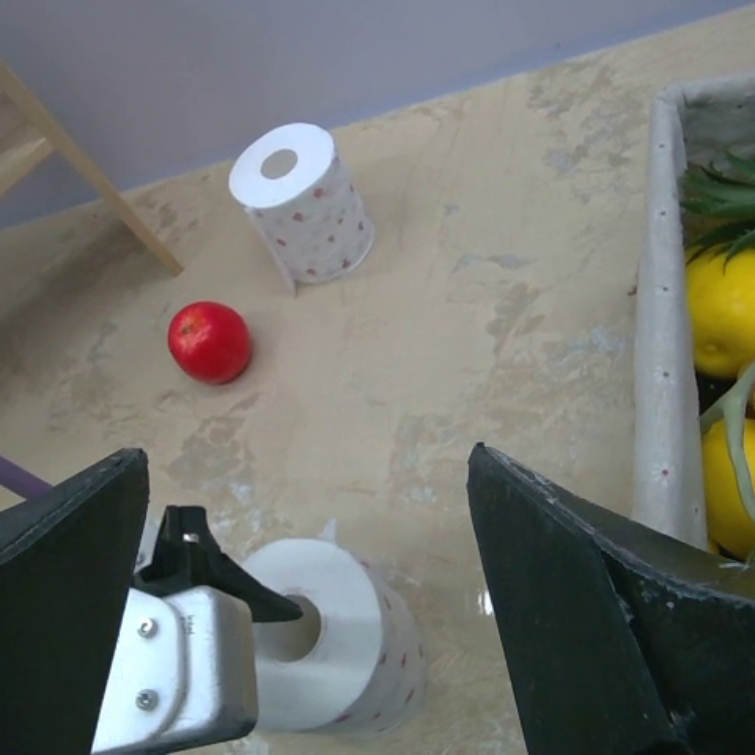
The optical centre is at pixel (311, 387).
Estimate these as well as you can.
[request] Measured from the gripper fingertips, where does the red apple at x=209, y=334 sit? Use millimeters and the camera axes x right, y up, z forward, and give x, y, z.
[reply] [-92, 67, 423]
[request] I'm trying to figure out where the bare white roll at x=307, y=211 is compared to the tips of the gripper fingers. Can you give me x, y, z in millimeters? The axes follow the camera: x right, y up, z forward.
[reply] [-2, 175, 406]
